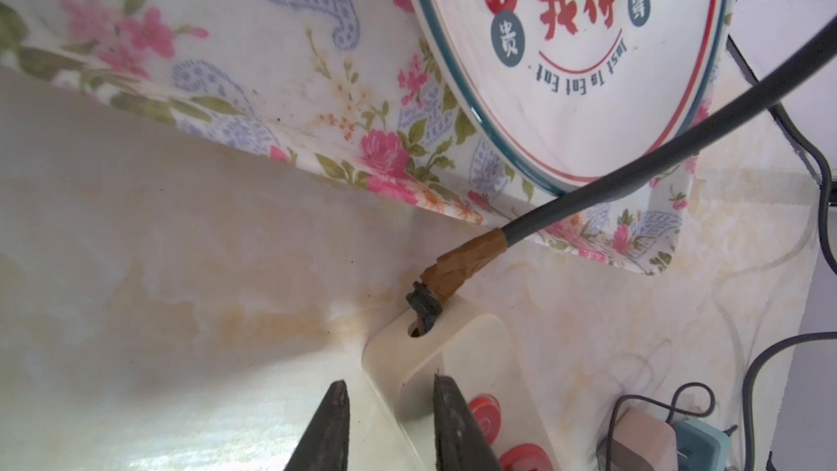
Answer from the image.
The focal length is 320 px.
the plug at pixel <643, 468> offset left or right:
6 in to the right
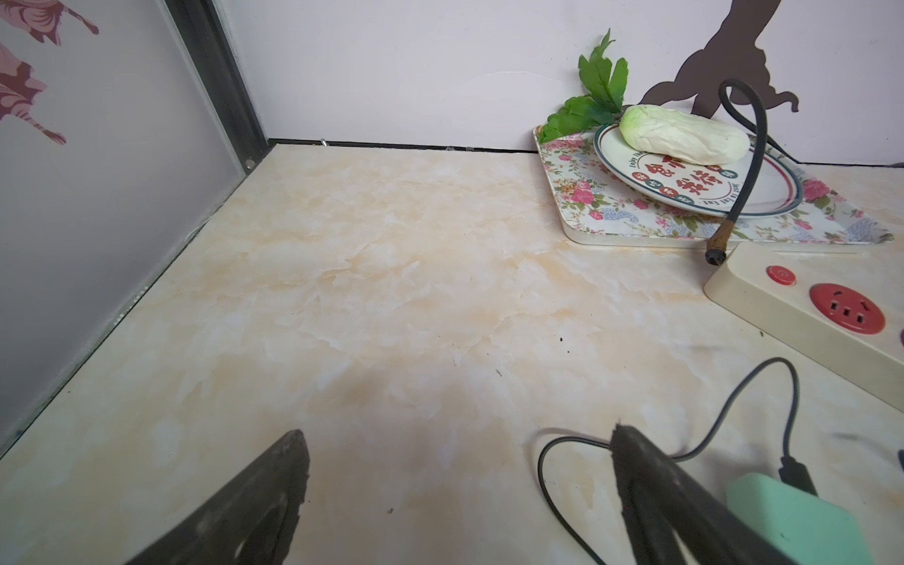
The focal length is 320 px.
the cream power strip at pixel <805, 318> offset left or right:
9 in to the right
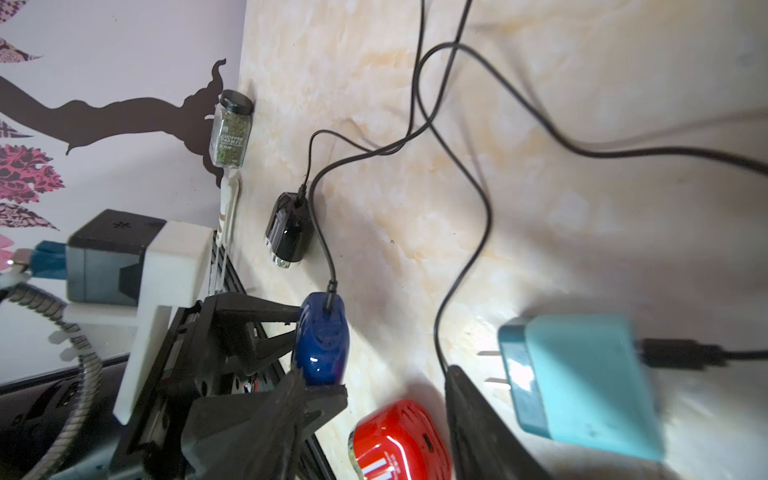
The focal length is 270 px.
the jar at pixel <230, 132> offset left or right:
9 in to the left
